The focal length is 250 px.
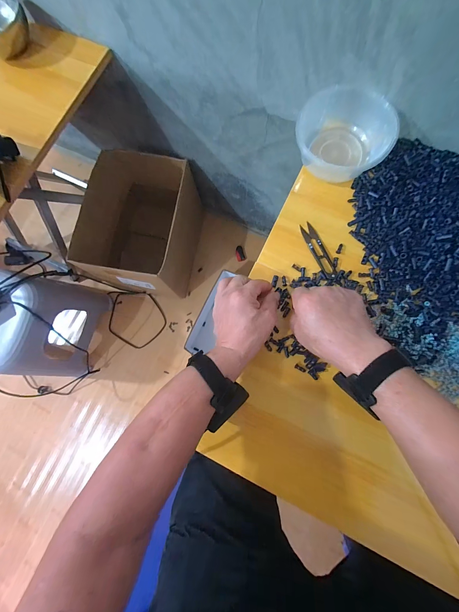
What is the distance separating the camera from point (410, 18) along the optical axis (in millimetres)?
300

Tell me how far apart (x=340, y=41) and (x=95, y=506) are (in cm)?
61.8

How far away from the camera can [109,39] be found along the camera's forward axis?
50.2 cm

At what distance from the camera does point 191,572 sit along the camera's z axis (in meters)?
0.332

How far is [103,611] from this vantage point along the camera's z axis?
18.8cm

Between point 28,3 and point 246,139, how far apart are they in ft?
1.683

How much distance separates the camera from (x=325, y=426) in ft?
1.191

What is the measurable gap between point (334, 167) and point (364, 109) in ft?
0.333

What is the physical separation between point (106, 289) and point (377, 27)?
3.235 ft

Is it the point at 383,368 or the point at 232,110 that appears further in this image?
the point at 232,110

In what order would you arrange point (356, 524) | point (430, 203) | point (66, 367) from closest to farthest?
point (356, 524) < point (430, 203) < point (66, 367)

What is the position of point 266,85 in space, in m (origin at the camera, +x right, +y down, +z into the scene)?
(0.065, -0.391, 0.447)

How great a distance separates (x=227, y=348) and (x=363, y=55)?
446mm

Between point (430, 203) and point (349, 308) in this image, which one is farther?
point (430, 203)

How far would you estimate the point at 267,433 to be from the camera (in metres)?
0.371

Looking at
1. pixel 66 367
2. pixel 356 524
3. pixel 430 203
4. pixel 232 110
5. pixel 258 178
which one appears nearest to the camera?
pixel 356 524

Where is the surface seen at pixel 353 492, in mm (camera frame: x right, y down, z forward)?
(170, 257, 347)

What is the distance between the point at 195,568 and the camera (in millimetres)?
332

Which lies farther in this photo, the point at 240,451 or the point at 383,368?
the point at 240,451

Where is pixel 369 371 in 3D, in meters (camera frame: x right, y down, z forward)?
(0.148, 0.070, 0.267)

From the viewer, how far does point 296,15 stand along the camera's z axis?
13.53 inches

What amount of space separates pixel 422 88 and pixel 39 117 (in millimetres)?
756

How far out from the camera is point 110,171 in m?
0.792
